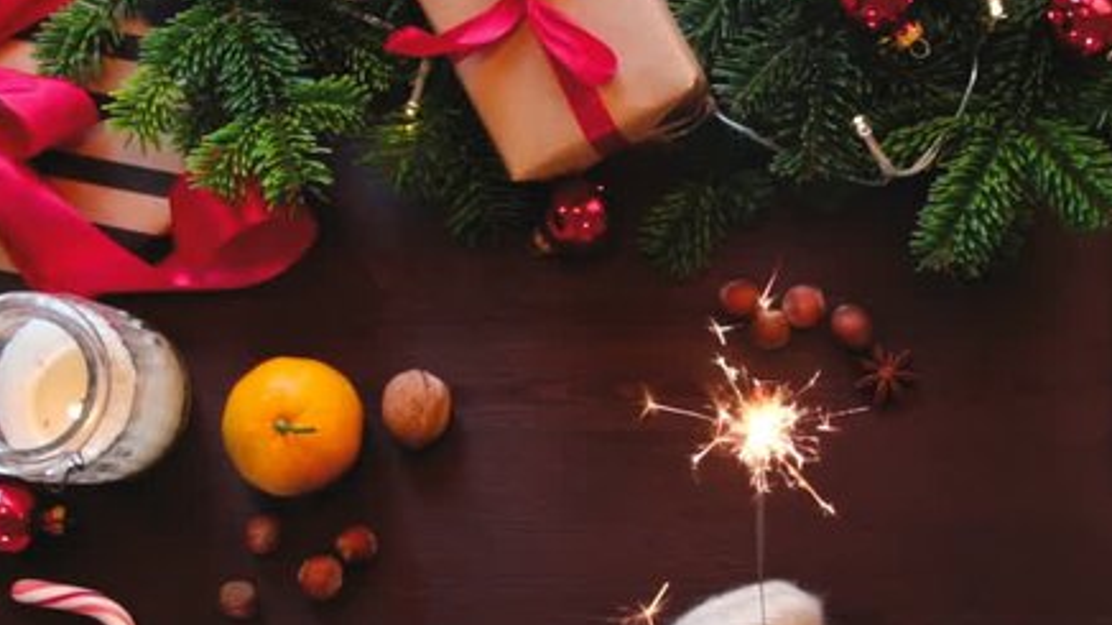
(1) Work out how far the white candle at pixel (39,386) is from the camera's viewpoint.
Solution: 33.8 in
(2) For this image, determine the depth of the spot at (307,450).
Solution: 33.8 in
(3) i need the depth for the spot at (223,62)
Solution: 32.9 in
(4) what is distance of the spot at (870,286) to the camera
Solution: 35.3 in
